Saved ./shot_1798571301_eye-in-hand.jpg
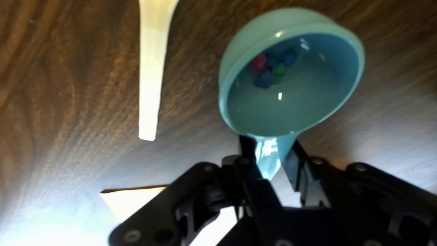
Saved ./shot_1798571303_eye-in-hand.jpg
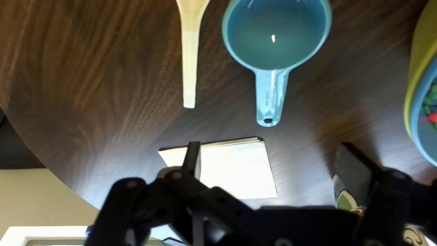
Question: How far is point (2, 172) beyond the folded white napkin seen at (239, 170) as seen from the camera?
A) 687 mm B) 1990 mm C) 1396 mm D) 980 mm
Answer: D

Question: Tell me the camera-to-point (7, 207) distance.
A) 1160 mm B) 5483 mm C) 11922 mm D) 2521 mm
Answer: A

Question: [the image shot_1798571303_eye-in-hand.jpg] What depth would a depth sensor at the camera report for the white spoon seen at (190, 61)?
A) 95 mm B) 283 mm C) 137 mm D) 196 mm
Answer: D

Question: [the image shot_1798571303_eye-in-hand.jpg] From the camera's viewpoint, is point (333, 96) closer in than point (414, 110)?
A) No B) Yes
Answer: A

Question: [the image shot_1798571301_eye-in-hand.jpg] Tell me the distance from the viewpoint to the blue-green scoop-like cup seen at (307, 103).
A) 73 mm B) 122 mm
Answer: B

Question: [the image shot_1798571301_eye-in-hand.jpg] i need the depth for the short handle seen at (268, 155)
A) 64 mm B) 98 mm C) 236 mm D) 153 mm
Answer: D

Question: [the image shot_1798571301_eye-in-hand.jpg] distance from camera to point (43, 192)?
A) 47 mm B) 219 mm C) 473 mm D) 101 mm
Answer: B

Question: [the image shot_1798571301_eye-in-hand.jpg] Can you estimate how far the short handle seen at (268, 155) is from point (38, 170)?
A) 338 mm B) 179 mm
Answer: B

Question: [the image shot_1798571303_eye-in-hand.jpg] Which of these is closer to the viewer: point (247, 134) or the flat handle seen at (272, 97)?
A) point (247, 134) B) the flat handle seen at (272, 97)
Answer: B

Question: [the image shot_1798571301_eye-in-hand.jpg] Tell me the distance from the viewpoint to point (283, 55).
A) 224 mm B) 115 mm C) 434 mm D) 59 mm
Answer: B

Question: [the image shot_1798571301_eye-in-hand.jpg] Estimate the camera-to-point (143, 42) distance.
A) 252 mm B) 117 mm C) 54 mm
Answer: B

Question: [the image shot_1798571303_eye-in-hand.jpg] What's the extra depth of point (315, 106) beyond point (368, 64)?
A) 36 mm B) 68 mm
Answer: A

